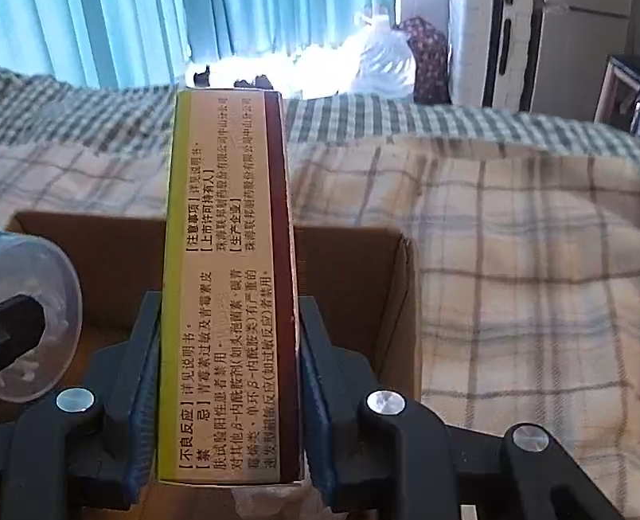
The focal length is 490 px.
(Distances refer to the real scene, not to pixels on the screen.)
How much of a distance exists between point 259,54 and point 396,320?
7.396ft

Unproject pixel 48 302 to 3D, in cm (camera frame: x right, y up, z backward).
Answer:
(-9.4, -1.8, -15.4)

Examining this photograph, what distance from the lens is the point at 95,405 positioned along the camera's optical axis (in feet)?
0.235

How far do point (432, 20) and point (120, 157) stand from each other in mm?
1885

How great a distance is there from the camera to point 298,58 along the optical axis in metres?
1.943

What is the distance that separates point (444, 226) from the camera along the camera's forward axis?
37.7cm

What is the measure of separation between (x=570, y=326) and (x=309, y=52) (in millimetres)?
1872

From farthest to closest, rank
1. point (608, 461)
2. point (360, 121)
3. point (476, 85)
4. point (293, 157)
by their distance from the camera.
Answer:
1. point (476, 85)
2. point (360, 121)
3. point (293, 157)
4. point (608, 461)

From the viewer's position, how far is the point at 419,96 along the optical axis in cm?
186.1

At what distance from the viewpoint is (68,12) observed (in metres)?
1.104

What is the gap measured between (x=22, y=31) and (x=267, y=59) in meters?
1.413

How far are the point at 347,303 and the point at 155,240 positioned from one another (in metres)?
0.108

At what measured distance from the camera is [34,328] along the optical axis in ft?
0.455

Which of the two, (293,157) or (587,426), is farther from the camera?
(293,157)

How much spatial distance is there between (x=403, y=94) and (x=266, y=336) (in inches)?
63.62

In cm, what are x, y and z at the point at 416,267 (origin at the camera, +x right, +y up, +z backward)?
(4.4, -0.4, -21.9)

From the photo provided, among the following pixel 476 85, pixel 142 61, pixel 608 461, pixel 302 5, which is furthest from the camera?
pixel 302 5

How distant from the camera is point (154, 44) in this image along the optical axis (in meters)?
1.648

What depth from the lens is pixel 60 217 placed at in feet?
0.785

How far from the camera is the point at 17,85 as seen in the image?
57.4 centimetres

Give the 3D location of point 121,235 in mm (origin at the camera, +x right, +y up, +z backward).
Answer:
(-104, 11, -245)

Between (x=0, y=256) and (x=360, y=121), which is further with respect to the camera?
(x=360, y=121)

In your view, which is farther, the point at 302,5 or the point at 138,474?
the point at 302,5
